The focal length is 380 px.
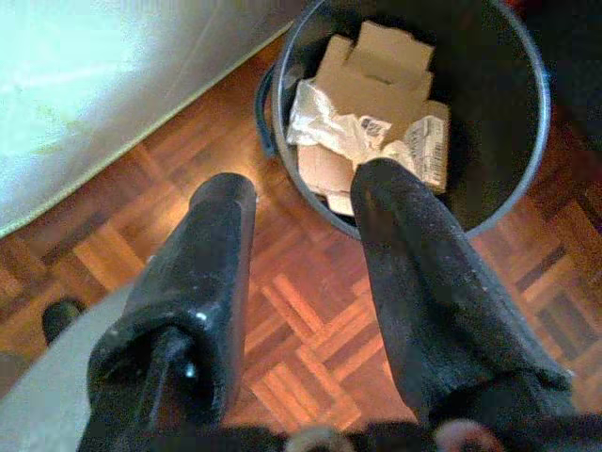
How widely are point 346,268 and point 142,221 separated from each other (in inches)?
14.01

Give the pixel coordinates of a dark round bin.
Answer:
[508,122]

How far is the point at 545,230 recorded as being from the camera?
740mm

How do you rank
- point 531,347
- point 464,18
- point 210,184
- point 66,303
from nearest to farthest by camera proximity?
point 531,347
point 210,184
point 464,18
point 66,303

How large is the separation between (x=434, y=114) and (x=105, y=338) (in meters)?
0.52

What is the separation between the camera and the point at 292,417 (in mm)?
675

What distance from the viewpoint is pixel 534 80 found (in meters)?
0.39

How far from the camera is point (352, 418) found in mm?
689

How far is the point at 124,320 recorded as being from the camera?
63 millimetres

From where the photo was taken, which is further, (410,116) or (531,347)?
(410,116)

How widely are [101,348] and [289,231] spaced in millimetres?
598

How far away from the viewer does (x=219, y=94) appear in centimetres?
63.6

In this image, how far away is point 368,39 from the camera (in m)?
0.49

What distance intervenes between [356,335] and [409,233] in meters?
0.65

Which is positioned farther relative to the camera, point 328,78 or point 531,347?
point 328,78

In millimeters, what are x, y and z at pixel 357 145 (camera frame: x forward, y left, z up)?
(517, -81, 104)

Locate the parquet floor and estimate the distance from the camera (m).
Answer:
[310,319], 0.672 m

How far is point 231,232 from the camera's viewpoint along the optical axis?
69mm

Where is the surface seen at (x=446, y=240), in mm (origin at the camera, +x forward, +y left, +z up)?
(64, -25, -3)
